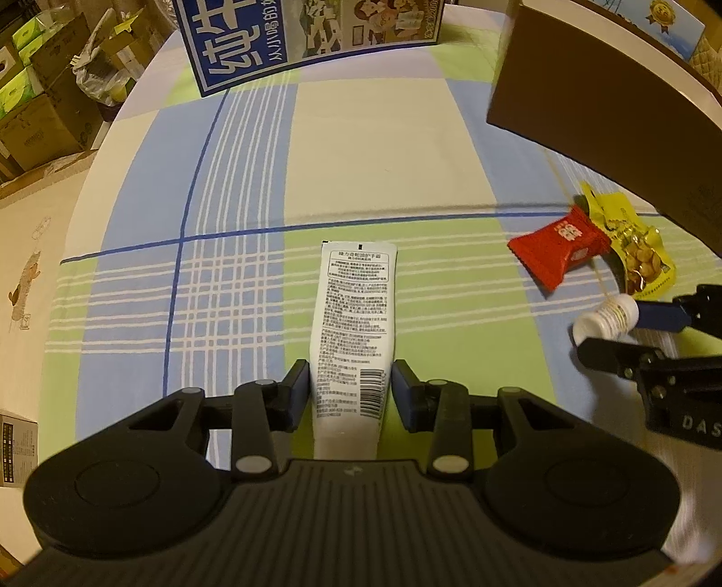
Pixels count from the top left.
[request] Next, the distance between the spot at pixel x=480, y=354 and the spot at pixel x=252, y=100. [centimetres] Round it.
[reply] Approximately 28 cm
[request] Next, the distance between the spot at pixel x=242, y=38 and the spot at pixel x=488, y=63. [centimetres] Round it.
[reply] Approximately 27 cm
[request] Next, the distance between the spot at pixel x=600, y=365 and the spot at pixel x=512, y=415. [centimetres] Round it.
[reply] Approximately 12 cm
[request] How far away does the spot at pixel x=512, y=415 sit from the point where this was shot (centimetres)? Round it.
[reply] Approximately 7 cm
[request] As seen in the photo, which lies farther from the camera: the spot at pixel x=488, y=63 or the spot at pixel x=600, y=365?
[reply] The spot at pixel x=488, y=63
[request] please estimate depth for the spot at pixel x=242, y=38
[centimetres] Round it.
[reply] Approximately 23 cm
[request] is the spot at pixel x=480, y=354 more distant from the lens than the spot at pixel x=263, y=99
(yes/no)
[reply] No
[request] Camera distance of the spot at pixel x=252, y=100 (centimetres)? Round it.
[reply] Approximately 27 cm
